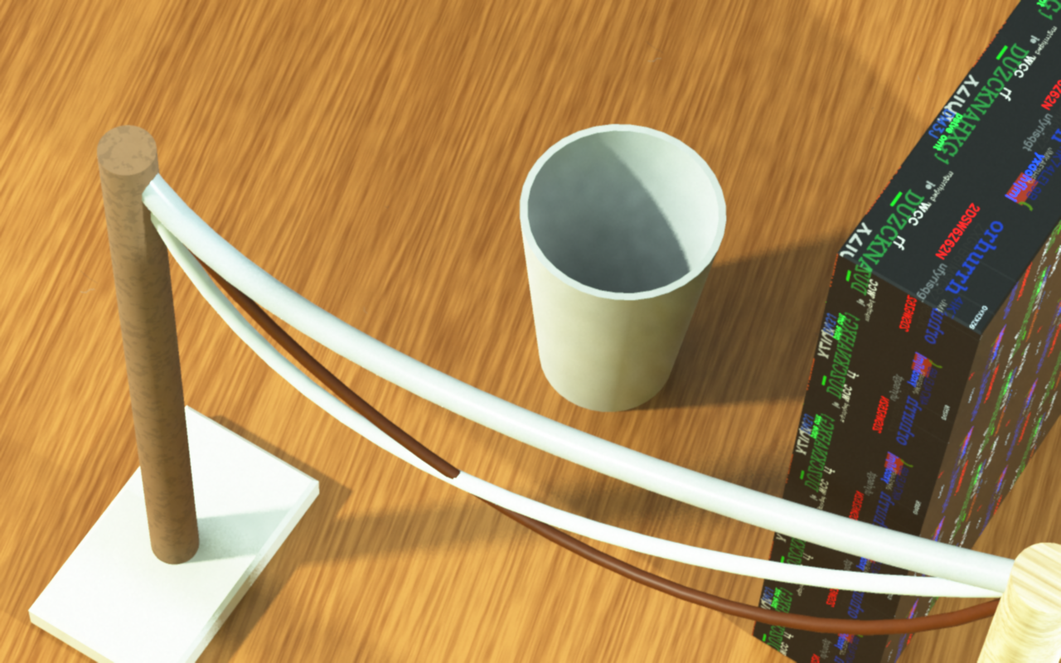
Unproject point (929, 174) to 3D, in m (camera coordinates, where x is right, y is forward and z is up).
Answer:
(0.133, 1.125, 0.052)

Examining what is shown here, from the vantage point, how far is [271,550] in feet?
4.501

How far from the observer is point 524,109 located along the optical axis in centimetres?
149.3

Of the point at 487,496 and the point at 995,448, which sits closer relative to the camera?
the point at 487,496

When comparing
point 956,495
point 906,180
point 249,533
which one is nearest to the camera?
point 906,180

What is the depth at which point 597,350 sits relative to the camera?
1.362m

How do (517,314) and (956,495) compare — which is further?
(517,314)

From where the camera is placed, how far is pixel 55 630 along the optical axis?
4.428 feet

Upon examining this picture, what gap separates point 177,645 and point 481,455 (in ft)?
0.506

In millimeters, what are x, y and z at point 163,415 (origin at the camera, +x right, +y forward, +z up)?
(-136, 1251, -31)

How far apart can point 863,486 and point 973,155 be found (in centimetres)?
14.9

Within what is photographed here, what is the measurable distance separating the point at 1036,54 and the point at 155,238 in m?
0.306

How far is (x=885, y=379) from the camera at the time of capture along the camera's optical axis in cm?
115.2

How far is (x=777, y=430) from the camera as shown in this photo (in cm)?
141.8

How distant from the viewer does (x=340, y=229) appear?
145.9cm

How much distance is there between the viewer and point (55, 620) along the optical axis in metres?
1.346

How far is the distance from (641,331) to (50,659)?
27.1cm

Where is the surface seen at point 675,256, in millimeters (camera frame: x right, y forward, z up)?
(60, 1398, 31)

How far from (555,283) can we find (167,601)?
0.203 m

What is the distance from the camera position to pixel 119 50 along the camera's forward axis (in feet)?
4.924

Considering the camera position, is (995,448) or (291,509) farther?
(291,509)

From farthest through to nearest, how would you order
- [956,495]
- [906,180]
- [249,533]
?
[249,533] > [956,495] > [906,180]

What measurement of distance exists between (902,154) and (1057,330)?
23.9 cm
